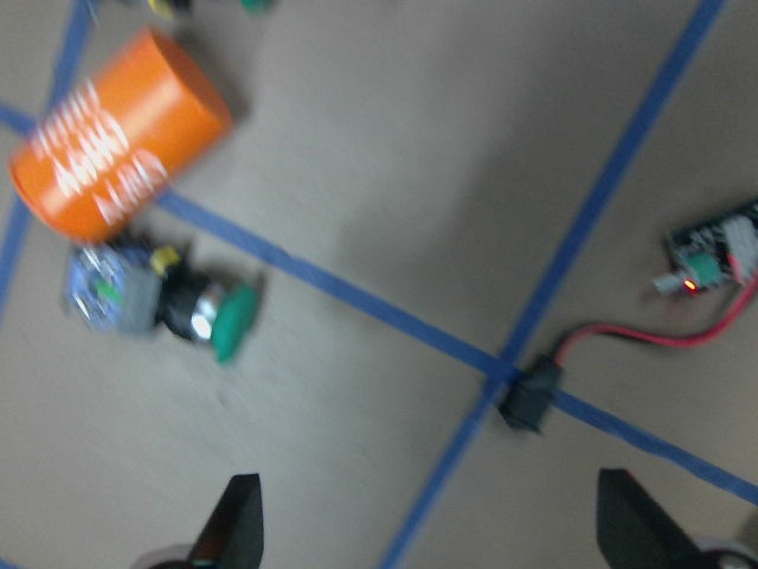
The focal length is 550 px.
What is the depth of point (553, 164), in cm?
25.9
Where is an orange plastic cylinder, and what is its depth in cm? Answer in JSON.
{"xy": [137, 123], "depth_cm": 23.2}
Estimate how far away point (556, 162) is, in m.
0.259
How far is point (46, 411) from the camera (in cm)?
30.4
